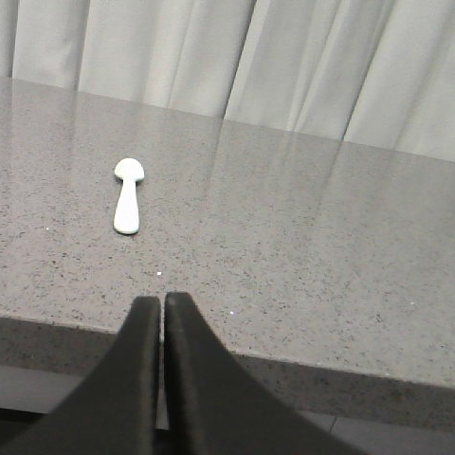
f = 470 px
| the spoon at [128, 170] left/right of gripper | left |
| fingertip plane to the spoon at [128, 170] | 37.9 cm |
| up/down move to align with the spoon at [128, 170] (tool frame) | down 7.5 cm |
